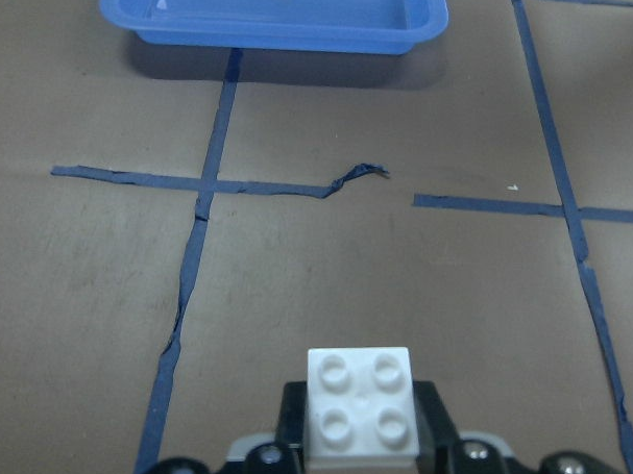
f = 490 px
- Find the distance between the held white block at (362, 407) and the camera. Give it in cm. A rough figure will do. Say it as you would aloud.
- fourteen centimetres
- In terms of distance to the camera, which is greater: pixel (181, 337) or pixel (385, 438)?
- pixel (181, 337)
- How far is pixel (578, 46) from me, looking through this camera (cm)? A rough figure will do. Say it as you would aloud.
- forty-one centimetres
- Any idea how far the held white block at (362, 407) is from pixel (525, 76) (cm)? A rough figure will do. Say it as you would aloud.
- thirty-four centimetres
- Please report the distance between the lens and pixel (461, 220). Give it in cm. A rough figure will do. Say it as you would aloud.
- thirty-one centimetres
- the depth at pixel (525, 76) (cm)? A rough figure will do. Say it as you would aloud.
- thirty-eight centimetres
